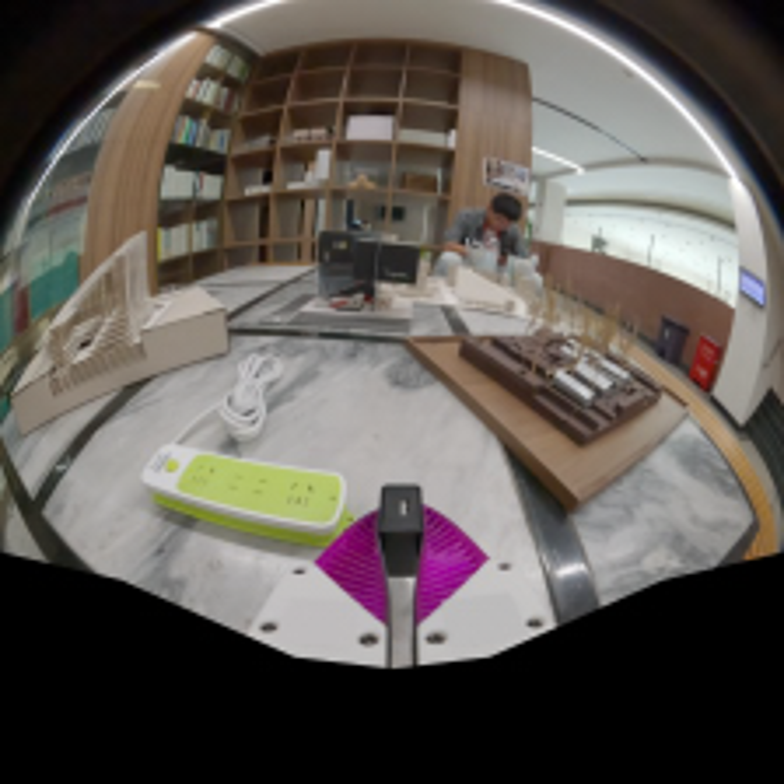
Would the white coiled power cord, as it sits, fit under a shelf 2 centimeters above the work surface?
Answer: nope
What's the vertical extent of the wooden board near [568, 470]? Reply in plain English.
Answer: Its top is 2.1 centimeters up.
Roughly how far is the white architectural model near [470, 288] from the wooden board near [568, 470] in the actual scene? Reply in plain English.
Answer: Looks like 91.2 centimeters.
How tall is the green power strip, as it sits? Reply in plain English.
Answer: It's 3.1 centimeters tall.
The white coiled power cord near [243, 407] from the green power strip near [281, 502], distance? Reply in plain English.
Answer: Looks like 13.9 centimeters.
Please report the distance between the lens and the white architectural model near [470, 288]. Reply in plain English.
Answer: Close to 107.6 centimeters.
